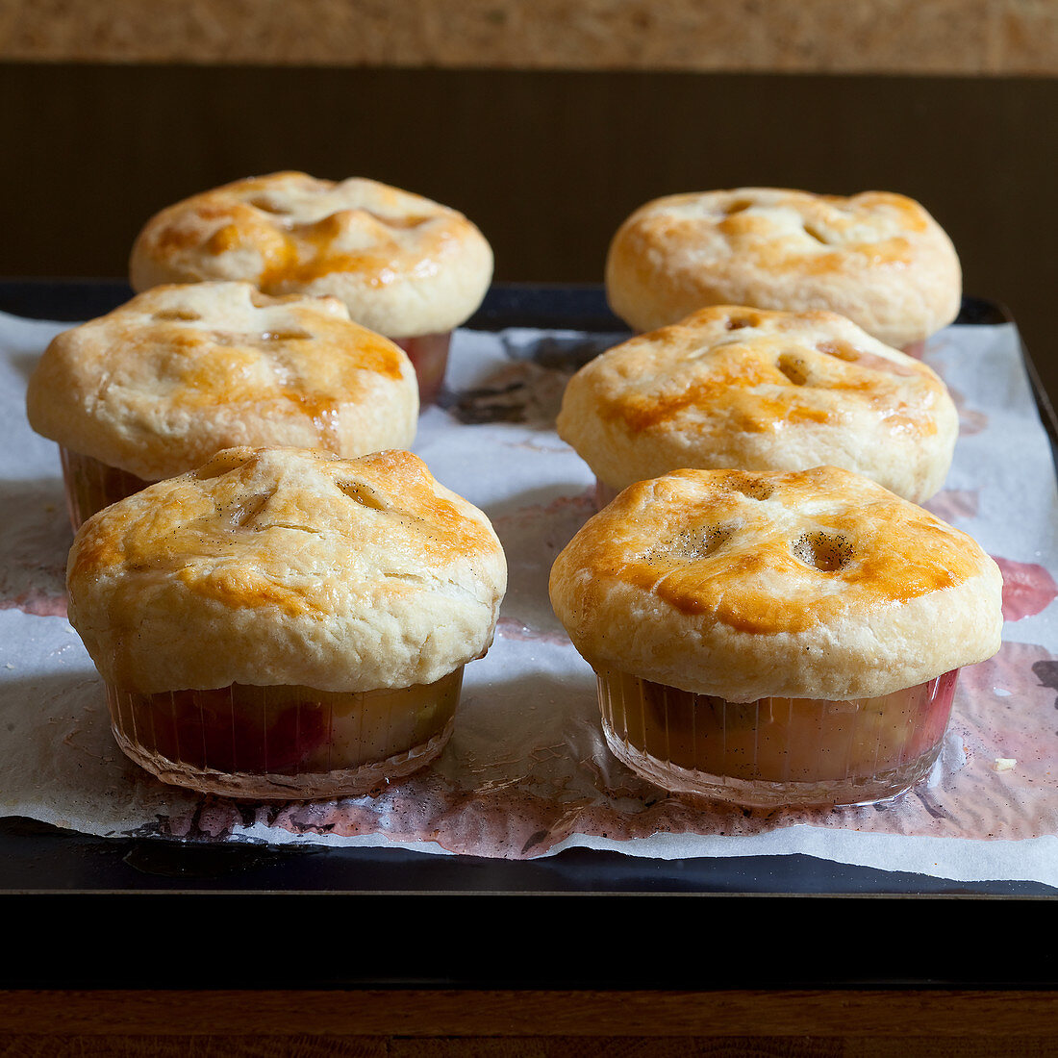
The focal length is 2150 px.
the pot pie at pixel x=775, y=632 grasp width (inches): 4.5
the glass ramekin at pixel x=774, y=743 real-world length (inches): 3.4
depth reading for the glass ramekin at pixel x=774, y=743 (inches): 21.7
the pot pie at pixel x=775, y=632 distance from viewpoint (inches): 21.0
